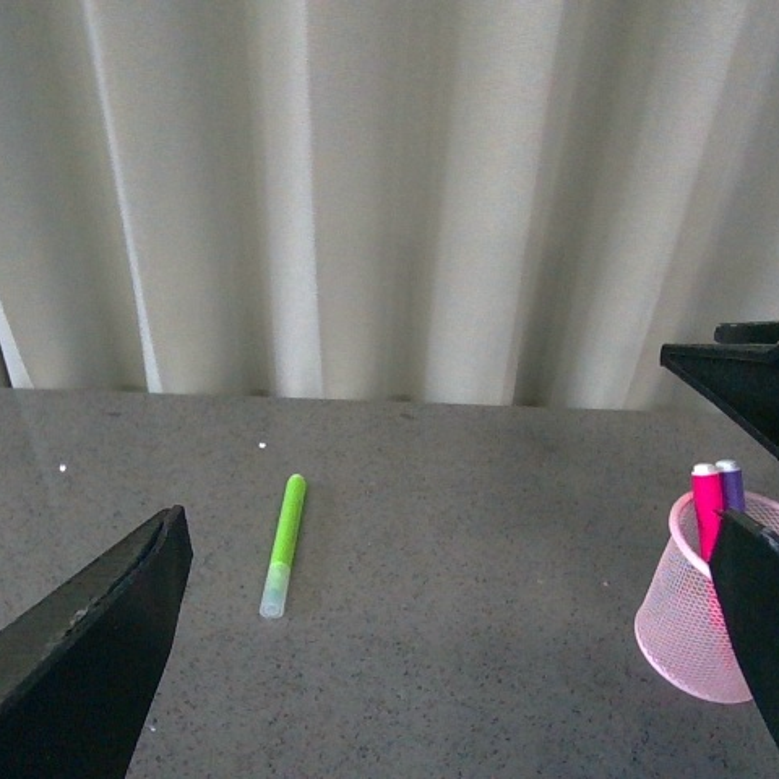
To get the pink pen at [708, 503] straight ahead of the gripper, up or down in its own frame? Down
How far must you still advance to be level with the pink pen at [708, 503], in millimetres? 205 mm
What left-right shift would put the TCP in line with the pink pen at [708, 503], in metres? Right by 0.172 m
